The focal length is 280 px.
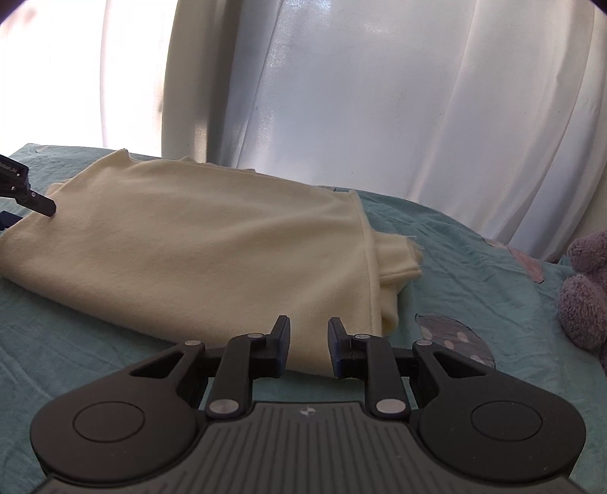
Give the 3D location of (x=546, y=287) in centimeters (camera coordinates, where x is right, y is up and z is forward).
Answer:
(38.1, -5.0, 33.0)

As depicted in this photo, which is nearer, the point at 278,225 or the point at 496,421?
the point at 496,421

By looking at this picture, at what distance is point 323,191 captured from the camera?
0.375 m

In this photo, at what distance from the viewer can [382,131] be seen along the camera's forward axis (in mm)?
449

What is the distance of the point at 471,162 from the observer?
1.466ft

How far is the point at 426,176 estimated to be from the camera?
0.487 m

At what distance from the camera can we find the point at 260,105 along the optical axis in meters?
0.434

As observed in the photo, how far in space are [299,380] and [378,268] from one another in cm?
11.5

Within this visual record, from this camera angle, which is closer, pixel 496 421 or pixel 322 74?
pixel 496 421

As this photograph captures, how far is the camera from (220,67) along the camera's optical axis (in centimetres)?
38.4

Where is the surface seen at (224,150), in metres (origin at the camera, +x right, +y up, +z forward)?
(-0.153, 0.196, 0.485)

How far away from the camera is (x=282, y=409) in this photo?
56 millimetres

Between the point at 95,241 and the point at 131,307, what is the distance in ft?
0.323

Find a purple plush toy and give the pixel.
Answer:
[584, 289]

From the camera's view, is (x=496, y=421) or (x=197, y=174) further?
(x=197, y=174)

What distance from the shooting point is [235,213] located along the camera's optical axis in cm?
28.2

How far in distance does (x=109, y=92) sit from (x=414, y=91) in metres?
0.593

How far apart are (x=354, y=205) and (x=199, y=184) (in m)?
0.204
